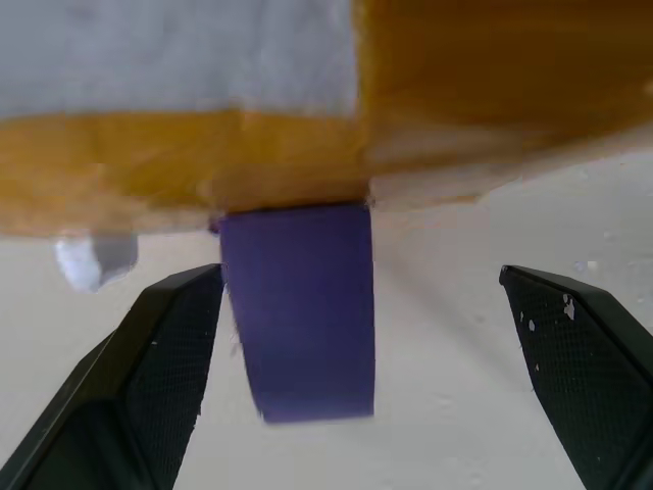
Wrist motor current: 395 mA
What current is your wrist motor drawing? My wrist motor is drawing 395 mA.
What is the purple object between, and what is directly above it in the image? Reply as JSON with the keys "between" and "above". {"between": "the two gripper fingers", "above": "the shiny brown tape-like material"}
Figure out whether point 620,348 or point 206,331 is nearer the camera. point 620,348
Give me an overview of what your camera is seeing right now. Two dark gripper fingers reach in from the lower left and lower right over a pale surface. A purple rectangular block-like object is between them, nearer the left finger. Across the top is something large with a whitish-grey area and shiny brown tape-like material, and a small white object lies at the left.
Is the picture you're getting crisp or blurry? It is rather soft and blurry, especially toward the top.
